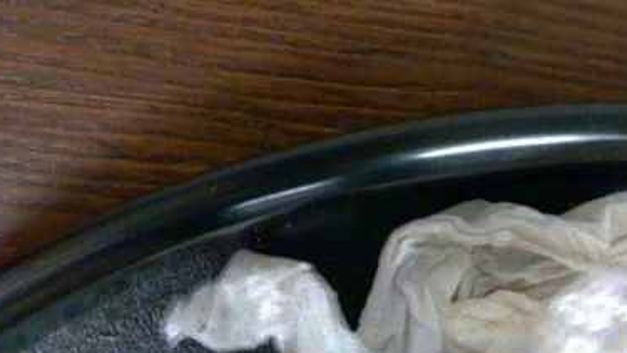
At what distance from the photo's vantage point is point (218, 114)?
9.7cm

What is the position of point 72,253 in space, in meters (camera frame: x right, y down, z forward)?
(-0.035, 0.011, 0.084)

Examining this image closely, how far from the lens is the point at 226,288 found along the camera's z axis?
92 millimetres

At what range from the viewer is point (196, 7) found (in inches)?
3.68

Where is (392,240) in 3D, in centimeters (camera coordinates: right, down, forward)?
(1.3, 1.1, 9.0)

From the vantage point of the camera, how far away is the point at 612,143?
0.082 metres

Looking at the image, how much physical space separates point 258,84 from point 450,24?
0.035 m

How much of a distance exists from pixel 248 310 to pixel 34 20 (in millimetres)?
58

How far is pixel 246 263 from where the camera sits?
0.302ft

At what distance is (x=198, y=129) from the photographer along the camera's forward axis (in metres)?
0.097

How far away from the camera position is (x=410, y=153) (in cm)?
8.1

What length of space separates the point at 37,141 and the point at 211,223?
0.036 meters

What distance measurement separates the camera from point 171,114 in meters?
0.097

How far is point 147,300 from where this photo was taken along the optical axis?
9.7 cm

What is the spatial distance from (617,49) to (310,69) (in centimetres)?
5.7

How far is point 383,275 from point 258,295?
21mm

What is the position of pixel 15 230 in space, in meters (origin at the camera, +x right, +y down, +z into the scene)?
(-0.051, 0.009, 0.100)
